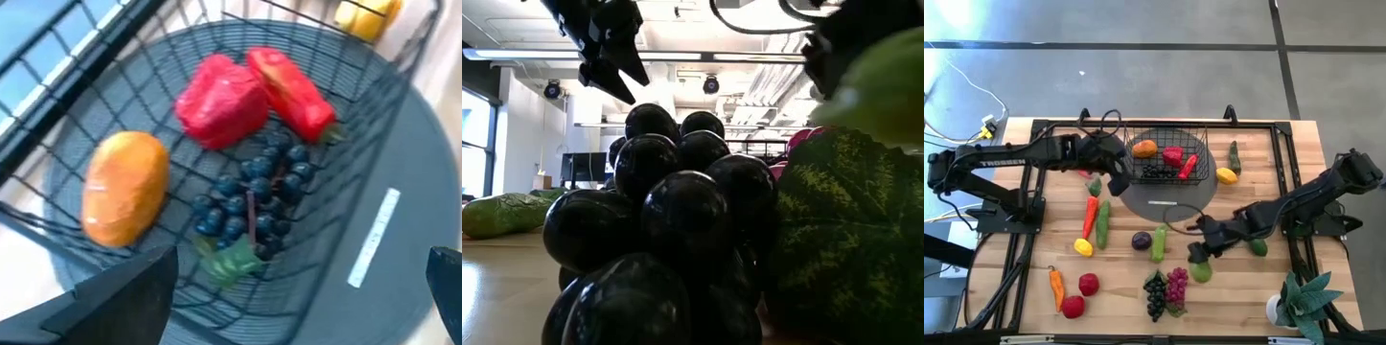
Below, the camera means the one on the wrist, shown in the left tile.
Measured across, the orange fruit @ column 125, row 187 comes to 58 mm.
Comparing the red chili @ column 292, row 88 with the orange fruit @ column 125, row 187, the nearer to the camera is the orange fruit.
The longest side of the orange fruit @ column 125, row 187 is approximately 88 mm.
Side to side, the width of the red pepper @ column 219, row 99 is about 70 mm.
Edge to edge, the red chili @ column 292, row 88 spans 42 mm.
